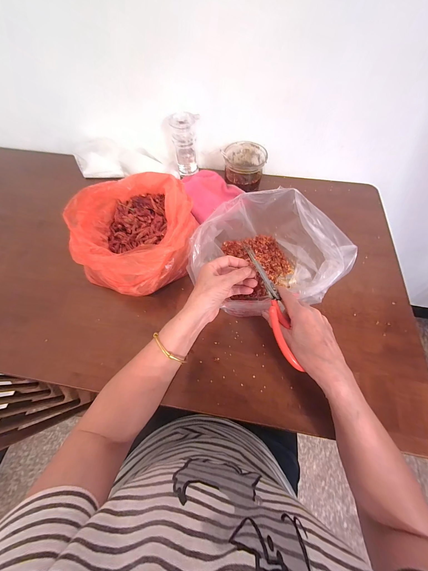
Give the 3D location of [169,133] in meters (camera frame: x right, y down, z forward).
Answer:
(-0.107, -0.368, 0.508)

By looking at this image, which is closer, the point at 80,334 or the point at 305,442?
the point at 80,334

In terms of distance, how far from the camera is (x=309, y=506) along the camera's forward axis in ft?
2.716

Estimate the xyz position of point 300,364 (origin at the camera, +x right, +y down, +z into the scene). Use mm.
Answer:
(112, 104, 273)

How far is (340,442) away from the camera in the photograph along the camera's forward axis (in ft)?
0.931

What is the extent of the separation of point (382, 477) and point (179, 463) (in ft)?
0.797

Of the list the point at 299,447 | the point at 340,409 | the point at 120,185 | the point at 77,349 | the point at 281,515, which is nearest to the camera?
the point at 281,515

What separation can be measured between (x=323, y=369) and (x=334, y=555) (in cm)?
16.2

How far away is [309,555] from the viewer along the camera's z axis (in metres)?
0.186

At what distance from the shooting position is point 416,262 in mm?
990

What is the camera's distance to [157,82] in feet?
2.349

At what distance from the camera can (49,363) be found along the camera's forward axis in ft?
1.195

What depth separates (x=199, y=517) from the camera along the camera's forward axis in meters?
0.191

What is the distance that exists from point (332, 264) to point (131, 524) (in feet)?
1.292

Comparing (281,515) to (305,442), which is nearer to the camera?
(281,515)

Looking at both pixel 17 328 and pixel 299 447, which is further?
pixel 299 447

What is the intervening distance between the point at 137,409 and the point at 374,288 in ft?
1.549

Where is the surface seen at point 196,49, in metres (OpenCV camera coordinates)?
(-0.055, -0.735, 0.652)

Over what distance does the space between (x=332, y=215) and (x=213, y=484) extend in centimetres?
56.9

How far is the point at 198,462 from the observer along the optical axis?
0.256 metres

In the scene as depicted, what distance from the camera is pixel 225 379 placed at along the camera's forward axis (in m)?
0.344

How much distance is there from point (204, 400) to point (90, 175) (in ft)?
2.064

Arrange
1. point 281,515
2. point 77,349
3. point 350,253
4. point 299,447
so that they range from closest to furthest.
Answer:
1. point 281,515
2. point 350,253
3. point 77,349
4. point 299,447
